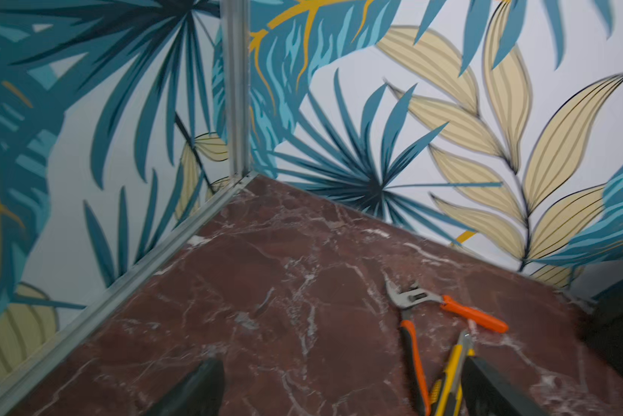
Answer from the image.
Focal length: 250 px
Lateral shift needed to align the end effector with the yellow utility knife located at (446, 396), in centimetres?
right by 12.5 cm
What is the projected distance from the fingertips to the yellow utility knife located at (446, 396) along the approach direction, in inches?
4.7 in
